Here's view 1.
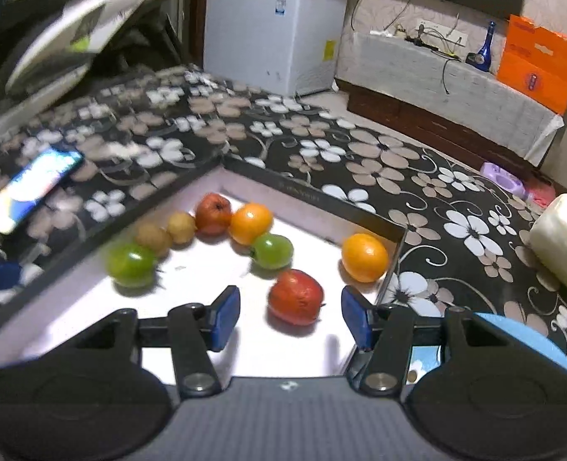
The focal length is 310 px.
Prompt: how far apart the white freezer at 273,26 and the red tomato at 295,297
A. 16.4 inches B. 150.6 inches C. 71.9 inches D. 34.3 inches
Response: C. 71.9 inches

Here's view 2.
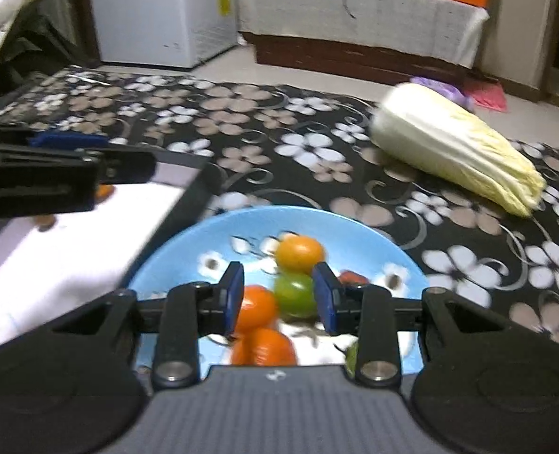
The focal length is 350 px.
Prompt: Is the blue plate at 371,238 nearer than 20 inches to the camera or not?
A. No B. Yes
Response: B. Yes

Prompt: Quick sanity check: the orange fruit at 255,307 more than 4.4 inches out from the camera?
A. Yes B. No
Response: A. Yes

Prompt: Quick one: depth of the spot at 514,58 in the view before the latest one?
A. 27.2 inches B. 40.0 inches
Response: B. 40.0 inches

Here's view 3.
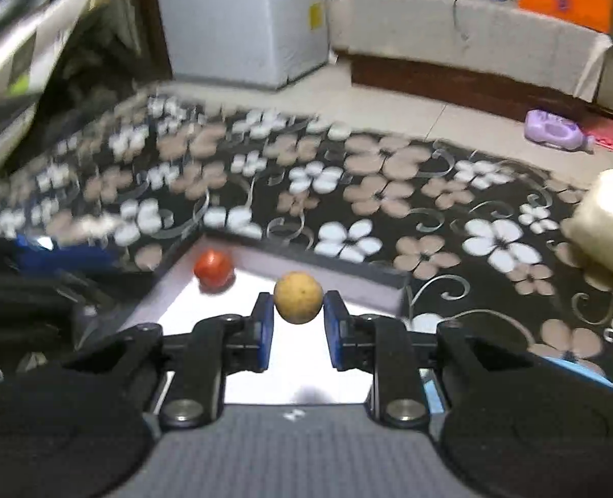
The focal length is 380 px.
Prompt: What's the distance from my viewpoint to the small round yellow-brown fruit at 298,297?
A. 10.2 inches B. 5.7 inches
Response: B. 5.7 inches

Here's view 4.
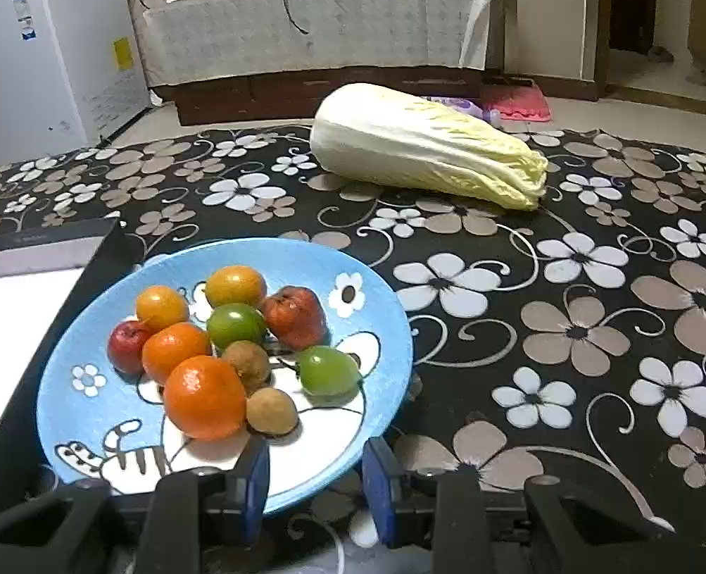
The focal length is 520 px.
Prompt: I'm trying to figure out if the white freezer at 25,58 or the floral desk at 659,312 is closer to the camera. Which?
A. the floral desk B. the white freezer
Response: A. the floral desk

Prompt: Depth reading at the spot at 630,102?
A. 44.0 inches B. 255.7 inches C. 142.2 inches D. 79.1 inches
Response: D. 79.1 inches

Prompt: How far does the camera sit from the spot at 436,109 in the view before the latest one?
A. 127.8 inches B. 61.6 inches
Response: B. 61.6 inches

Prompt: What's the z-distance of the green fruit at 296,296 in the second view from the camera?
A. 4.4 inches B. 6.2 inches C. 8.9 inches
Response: C. 8.9 inches

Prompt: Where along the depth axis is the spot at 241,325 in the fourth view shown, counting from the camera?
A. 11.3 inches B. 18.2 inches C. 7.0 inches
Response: A. 11.3 inches

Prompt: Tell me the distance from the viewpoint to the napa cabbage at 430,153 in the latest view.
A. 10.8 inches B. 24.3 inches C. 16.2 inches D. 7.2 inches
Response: C. 16.2 inches

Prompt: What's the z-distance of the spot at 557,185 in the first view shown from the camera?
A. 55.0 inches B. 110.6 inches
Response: A. 55.0 inches

